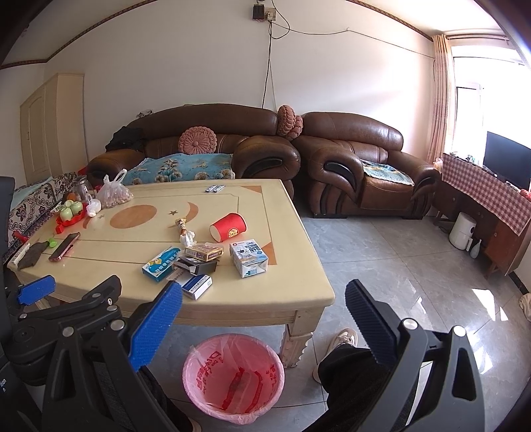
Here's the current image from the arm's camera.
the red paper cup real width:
61 mm
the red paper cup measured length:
101 mm
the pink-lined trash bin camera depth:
579 mm
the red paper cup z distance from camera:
560 mm
